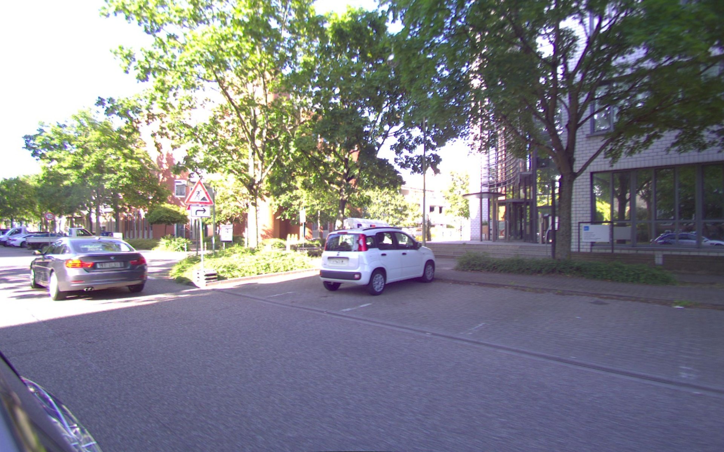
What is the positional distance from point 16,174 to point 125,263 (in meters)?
67.5

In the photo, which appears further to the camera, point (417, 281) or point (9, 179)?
point (9, 179)

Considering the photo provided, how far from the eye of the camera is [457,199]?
41184 mm

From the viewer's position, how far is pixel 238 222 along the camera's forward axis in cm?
4097

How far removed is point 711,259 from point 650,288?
4068 millimetres

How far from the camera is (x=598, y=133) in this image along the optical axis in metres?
14.8

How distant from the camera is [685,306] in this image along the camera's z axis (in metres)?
6.90

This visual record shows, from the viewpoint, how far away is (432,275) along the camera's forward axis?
1027 centimetres

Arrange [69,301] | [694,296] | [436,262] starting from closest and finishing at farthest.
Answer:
[694,296] < [69,301] < [436,262]

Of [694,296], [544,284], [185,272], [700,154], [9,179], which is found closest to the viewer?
[694,296]

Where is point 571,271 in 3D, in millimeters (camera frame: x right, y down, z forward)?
(5770, 1222, 10086)

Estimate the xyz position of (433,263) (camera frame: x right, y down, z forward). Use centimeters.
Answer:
(215, 105, 1048)

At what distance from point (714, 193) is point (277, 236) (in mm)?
36298

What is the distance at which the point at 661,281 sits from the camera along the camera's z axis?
28.8 feet

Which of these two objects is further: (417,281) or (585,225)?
(585,225)

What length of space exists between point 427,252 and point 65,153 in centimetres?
2729

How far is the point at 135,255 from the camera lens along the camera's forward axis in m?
8.07

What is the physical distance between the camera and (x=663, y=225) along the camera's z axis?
44.9ft

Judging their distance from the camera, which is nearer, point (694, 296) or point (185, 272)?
point (694, 296)

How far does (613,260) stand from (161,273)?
1299cm

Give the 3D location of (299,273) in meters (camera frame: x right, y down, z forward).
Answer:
(-1.95, 1.62, 12.86)

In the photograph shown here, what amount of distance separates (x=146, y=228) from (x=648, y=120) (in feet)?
164

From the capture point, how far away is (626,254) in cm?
1163
